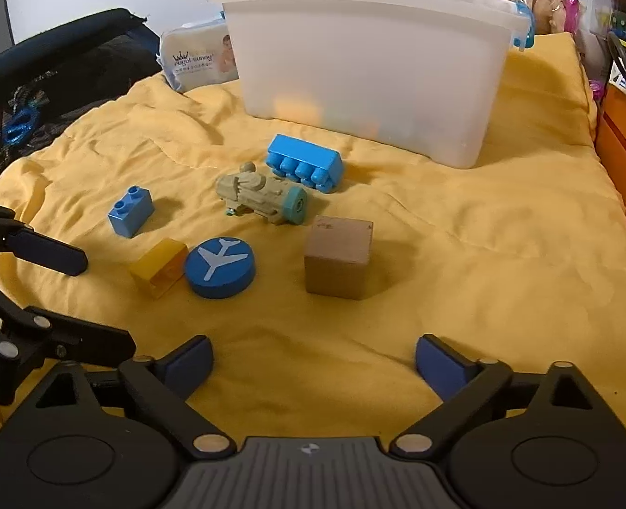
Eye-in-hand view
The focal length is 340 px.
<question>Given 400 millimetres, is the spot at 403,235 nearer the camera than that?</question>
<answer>yes</answer>
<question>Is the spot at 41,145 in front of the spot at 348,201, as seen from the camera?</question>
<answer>no</answer>
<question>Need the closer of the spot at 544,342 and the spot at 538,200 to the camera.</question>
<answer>the spot at 544,342</answer>
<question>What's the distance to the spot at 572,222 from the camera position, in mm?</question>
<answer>about 195 millimetres</answer>
